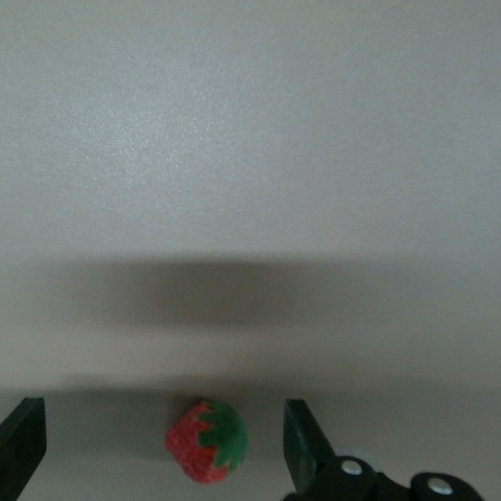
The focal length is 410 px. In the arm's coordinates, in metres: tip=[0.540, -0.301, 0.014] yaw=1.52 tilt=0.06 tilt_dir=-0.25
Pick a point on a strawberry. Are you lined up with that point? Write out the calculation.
Strawberry: at (207, 440)
Spot straight below the gripper: (168, 386)
Offset right in the image ≈ 0.017 m
Offset up in the image ≈ -0.016 m
Image right, in the arm's axes = (cos(yaw), sin(yaw)) = (cos(1.52), sin(1.52)) = (0.051, 0.999)
Image up, in the arm's axes = (-sin(yaw), cos(yaw)) = (-0.999, 0.051)
Move = offset right × image right + offset up × image up = 0.017 × (0.051, 0.999) + (-0.016) × (-0.999, 0.051) = (0.017, 0.016) m
Goal = tip + move = (0.540, -0.301) + (0.017, 0.016) = (0.557, -0.285) m
Distance to move = √(0.017² + 0.016²) = 0.023 m
Lined up (within 0.02 m)? 0.023 ≥ 0.02, so no
